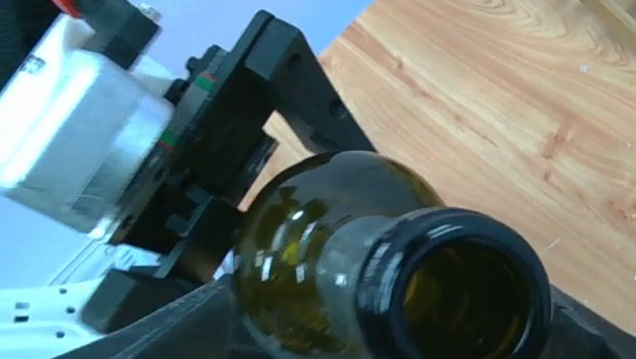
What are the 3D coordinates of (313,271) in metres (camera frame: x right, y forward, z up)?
(-0.001, 0.124, -0.020)

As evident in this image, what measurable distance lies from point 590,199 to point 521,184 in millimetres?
61

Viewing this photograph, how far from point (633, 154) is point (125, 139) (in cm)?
41.6

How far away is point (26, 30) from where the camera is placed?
0.761ft

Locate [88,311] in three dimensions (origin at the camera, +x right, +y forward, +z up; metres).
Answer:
(-0.158, 0.433, -0.094)

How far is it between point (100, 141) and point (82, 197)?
1.7 centimetres

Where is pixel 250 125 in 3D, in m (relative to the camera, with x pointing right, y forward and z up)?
(-0.025, 0.235, 0.020)

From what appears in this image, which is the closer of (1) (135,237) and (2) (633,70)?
(1) (135,237)

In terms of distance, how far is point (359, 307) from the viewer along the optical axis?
0.096 metres

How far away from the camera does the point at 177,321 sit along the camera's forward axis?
4.70 inches

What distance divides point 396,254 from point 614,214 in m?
0.403

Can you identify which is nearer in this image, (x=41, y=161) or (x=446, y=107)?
(x=41, y=161)

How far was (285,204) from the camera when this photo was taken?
0.476 feet

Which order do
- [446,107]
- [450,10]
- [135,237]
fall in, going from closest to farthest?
[135,237] → [446,107] → [450,10]

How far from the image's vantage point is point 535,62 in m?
0.545

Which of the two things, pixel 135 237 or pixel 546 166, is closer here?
pixel 135 237

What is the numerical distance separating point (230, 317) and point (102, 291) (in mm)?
332

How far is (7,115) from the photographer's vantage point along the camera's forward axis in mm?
165

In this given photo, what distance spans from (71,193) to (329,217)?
0.241ft

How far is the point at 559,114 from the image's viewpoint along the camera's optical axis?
0.503 meters

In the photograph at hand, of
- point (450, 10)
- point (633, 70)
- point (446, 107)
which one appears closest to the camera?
point (633, 70)

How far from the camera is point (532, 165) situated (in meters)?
0.494

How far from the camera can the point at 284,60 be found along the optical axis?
229 millimetres
